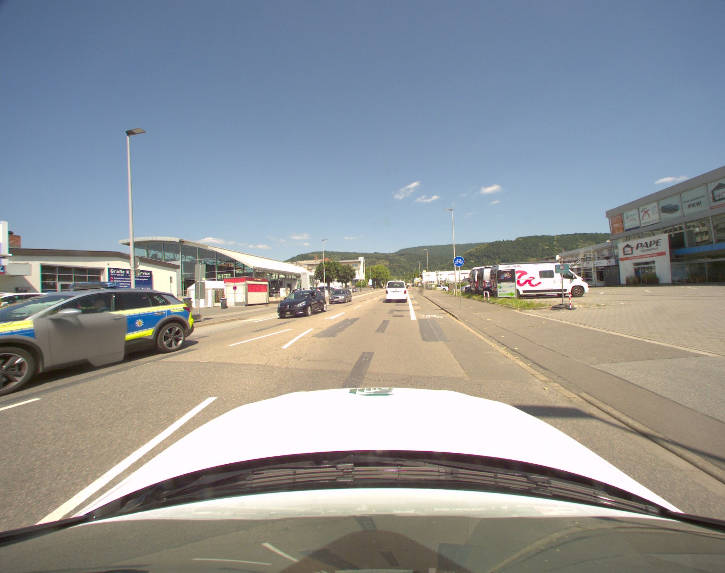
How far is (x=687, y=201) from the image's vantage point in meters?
28.7

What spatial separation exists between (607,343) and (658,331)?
72.7 inches

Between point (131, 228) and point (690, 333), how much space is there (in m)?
20.0

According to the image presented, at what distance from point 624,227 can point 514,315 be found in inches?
1666

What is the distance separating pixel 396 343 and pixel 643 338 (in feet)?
18.3

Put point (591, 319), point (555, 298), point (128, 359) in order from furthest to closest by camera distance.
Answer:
point (555, 298), point (591, 319), point (128, 359)

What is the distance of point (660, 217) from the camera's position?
31.9 metres

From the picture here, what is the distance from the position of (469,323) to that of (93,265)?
30030 mm

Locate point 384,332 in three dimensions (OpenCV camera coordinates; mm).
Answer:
(560, 1582, 9127)

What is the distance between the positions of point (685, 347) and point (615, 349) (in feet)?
3.47

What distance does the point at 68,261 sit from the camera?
21.3 metres

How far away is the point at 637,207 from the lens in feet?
114

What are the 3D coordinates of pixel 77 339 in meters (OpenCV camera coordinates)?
(-5.30, 0.99, 4.95)

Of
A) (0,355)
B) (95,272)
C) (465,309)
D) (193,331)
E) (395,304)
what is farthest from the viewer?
(95,272)

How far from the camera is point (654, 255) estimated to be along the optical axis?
105 feet

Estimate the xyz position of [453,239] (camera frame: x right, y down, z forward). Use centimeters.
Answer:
(897, -464, 2834)

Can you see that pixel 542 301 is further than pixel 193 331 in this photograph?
Yes

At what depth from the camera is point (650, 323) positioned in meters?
7.53

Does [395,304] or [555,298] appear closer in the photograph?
[555,298]

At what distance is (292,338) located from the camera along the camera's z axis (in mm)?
8267

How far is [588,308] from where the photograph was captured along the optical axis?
11.5 meters

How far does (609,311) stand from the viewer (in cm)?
1022

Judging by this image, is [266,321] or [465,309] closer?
[266,321]
